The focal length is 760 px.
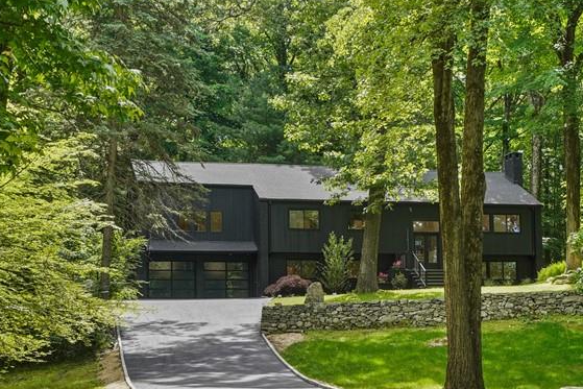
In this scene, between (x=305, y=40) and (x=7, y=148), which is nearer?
(x=7, y=148)

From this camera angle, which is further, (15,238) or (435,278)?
(435,278)

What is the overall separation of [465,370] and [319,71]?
1886cm

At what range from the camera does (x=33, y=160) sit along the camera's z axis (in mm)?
12660

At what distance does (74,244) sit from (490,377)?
34.8ft

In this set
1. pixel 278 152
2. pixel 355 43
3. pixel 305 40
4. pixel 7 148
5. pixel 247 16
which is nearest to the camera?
pixel 7 148

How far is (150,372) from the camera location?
20.0 m

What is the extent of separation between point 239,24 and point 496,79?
1332 cm

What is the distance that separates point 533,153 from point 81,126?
26744 millimetres

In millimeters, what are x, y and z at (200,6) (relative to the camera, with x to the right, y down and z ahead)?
(-3235, -6783, 28910)

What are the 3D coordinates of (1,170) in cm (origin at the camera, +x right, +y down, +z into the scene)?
(-308, -24, 854)

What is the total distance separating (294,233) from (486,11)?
2580cm

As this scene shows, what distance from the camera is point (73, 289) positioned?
14.7 m

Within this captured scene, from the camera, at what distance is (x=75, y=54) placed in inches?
290

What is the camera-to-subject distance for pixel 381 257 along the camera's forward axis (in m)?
40.7

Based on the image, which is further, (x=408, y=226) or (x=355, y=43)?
(x=408, y=226)

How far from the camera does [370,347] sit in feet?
72.3

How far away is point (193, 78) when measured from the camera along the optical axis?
92.6 ft

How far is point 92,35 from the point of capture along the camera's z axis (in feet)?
83.4

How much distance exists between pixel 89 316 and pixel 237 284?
2637 centimetres

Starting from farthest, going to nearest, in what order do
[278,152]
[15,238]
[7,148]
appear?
[278,152]
[15,238]
[7,148]

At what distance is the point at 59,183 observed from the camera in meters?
14.6

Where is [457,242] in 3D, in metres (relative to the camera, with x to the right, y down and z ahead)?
(3.36, 0.96, 15.13)
